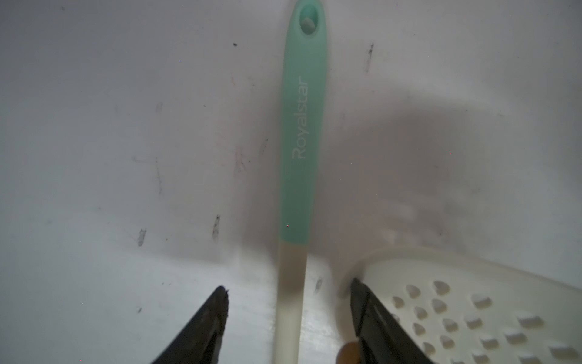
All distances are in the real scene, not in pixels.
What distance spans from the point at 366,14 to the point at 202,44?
0.271 ft

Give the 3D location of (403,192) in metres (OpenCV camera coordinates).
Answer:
(0.059, 0.007, 0.107)

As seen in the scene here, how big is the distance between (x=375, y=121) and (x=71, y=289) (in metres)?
0.179

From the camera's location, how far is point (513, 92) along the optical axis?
0.105 metres

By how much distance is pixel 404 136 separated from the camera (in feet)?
0.345

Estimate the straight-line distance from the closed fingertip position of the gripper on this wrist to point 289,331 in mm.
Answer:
30

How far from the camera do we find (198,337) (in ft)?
0.224

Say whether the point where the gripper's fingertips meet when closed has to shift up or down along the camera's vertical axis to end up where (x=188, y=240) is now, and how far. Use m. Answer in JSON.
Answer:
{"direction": "up", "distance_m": 0.020}

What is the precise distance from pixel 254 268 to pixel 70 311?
10.0 centimetres

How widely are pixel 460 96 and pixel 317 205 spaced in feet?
0.296

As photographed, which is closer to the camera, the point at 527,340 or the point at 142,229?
the point at 527,340

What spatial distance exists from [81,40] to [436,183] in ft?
0.627

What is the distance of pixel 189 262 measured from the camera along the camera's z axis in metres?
0.109

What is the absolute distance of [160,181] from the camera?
106 millimetres

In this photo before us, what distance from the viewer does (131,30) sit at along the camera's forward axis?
10.1 centimetres

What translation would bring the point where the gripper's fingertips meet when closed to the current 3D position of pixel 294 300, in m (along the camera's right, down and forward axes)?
(0.003, 0.009, 0.011)

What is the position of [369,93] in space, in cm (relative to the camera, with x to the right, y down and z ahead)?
(4.0, -4.0, 10.4)

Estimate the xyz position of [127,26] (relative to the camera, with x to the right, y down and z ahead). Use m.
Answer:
(-0.080, -0.070, 0.101)

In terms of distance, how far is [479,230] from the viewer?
10.9 cm

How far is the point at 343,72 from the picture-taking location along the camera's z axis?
103 millimetres

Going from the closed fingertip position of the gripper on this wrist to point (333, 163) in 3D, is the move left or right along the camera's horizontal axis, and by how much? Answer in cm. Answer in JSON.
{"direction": "right", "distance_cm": 2.3}

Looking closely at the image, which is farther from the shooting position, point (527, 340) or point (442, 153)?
point (442, 153)

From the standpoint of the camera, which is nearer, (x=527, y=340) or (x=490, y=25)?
(x=527, y=340)

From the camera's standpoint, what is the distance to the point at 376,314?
74mm

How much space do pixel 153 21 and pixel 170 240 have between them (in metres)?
0.104
